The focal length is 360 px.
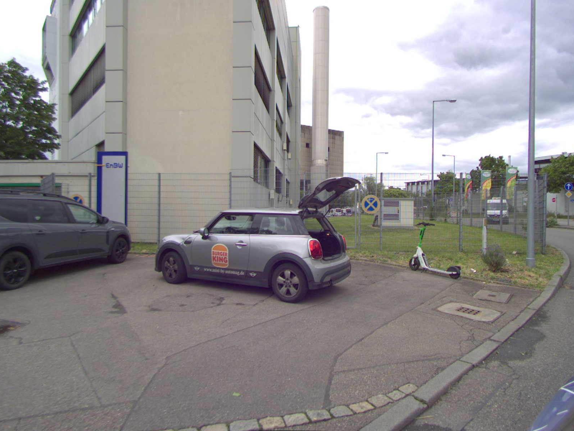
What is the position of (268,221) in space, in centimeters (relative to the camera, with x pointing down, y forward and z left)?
(10, 612, 31)

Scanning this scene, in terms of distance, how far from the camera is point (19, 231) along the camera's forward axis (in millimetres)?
6106

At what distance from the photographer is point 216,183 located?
45.2 ft

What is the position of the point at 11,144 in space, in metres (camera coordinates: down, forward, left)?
(-5.29, 27.56, 21.40)

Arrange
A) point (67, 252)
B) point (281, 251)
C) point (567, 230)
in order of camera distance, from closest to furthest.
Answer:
point (281, 251) → point (67, 252) → point (567, 230)

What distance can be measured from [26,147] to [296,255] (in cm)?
3102

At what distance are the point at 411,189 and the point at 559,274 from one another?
4.63m

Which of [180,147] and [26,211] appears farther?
[180,147]

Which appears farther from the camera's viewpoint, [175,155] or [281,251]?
[175,155]

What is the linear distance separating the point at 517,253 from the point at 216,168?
34.8 ft

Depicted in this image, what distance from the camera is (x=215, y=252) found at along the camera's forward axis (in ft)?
20.3

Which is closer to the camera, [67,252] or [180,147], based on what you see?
[67,252]

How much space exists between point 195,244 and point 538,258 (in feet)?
31.6

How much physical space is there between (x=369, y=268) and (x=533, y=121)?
5.40m

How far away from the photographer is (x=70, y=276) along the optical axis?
716 centimetres

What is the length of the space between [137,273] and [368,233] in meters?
13.3

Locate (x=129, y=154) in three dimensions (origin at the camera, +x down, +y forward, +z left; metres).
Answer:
(-2.31, 14.07, 6.25)

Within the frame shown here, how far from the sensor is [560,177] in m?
52.3

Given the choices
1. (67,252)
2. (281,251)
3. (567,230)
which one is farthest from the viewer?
(567,230)

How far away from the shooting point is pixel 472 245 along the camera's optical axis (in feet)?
40.1

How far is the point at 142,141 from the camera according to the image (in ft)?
46.0

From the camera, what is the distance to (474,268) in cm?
862

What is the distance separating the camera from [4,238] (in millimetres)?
5821
